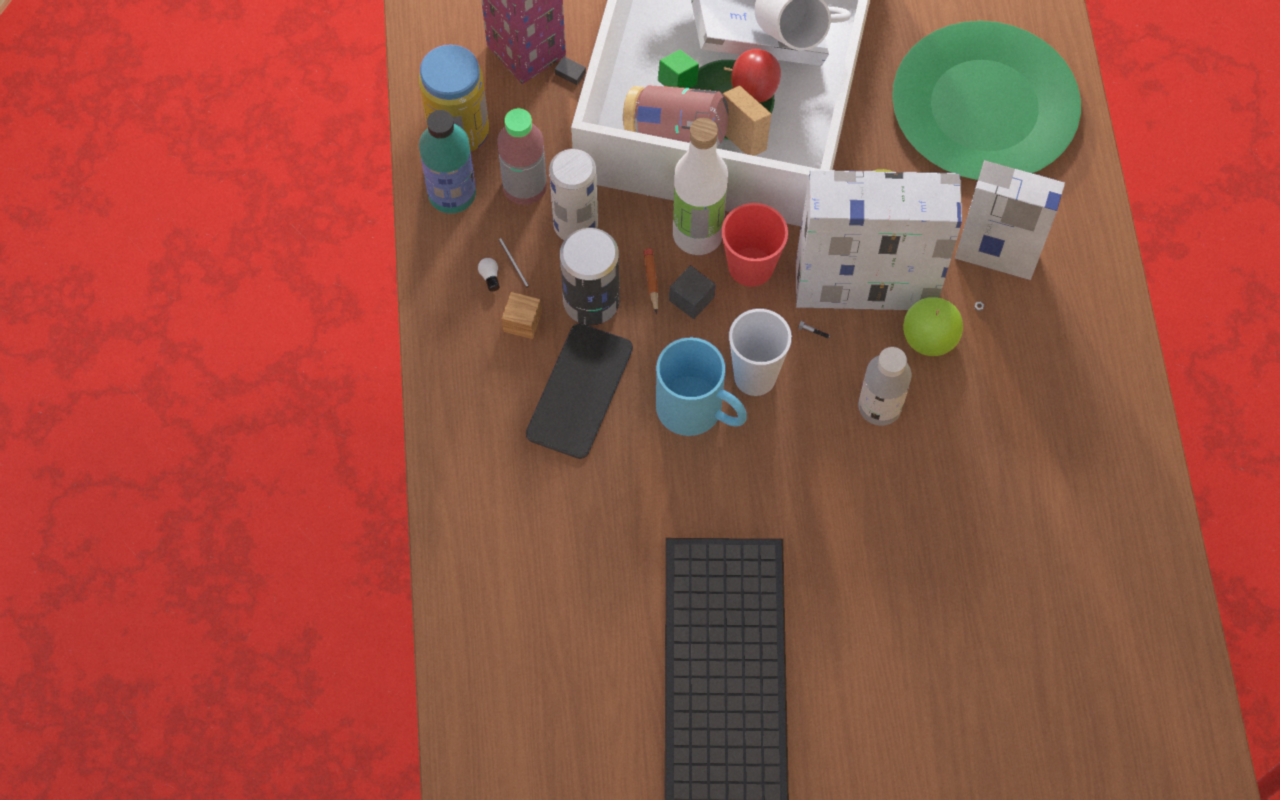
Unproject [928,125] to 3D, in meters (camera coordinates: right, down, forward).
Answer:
(0.351, -0.334, 2.436)

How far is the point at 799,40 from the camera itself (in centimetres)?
238.2

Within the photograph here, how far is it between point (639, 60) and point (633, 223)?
22.9 cm

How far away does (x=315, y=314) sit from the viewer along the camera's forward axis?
3359mm

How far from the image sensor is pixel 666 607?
2.180 m

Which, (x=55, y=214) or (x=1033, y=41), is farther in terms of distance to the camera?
(x=55, y=214)

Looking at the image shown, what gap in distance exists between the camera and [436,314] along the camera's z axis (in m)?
2.340

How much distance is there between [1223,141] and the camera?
3498mm

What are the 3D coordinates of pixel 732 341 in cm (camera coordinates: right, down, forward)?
(10.2, -6.5, 220.8)

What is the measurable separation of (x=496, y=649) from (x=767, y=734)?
30.7 cm

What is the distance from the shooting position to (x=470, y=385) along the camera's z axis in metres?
2.303

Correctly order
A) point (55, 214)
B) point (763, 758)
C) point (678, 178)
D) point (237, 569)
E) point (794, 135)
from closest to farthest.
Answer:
1. point (763, 758)
2. point (678, 178)
3. point (794, 135)
4. point (237, 569)
5. point (55, 214)

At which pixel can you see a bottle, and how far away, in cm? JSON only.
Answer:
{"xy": [885, 387], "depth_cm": 219.9}

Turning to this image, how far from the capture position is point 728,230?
2.313 meters

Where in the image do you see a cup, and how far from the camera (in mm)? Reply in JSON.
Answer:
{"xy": [753, 242], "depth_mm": 2364}

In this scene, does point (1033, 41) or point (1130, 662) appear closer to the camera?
point (1130, 662)

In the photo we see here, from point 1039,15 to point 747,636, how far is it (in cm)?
90.3

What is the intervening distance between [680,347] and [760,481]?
17.7 centimetres

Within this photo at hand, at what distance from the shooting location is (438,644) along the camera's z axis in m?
2.176
